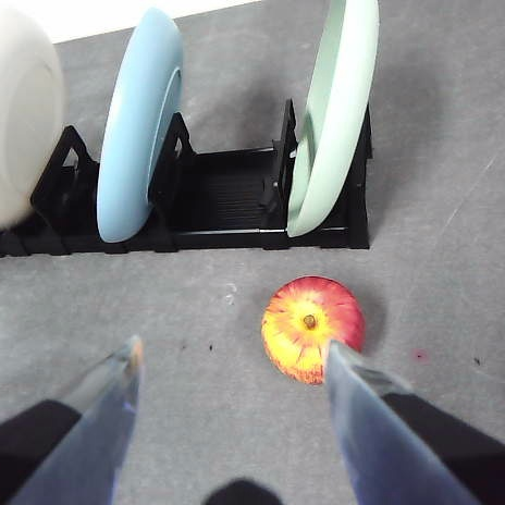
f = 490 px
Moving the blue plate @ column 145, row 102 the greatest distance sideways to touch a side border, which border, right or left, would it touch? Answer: right
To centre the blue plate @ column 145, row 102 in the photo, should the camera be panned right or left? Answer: left
